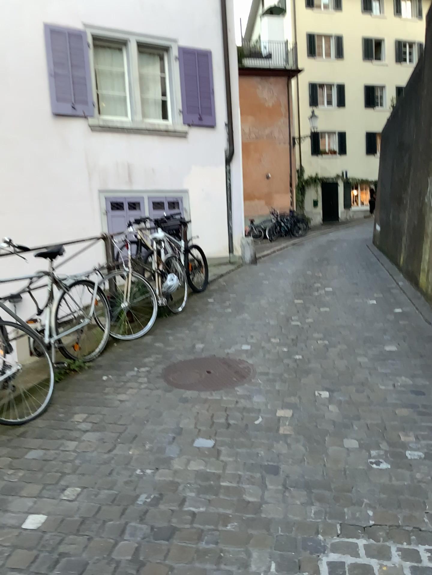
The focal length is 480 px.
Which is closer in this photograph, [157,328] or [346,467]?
[346,467]

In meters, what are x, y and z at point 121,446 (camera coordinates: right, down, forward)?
(-0.51, 0.90, 2.61)

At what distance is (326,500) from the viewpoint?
2.09 meters

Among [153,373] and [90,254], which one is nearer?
[153,373]

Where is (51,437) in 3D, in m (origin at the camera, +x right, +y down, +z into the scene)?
(-0.93, 0.90, 2.73)

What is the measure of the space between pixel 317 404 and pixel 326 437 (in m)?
0.42

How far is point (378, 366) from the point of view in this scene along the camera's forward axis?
11.8 feet

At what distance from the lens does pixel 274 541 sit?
1.86 m

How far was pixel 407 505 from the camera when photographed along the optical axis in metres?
2.04

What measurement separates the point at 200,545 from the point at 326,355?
7.54 feet

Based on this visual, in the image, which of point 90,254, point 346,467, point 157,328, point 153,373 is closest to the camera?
point 346,467

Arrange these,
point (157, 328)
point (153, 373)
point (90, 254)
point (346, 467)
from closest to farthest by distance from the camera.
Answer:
1. point (346, 467)
2. point (153, 373)
3. point (90, 254)
4. point (157, 328)

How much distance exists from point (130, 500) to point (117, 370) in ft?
5.59

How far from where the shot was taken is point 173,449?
2.56 m

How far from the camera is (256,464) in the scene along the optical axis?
93.5 inches

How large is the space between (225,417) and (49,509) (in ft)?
3.72

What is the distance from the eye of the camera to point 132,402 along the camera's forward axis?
3189 millimetres

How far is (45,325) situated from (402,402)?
2532 millimetres

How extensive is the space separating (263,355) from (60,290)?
5.63ft

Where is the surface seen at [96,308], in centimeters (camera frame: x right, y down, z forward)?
(-104, 23, 422)

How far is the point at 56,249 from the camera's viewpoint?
374 cm

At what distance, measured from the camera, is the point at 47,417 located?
9.78 feet
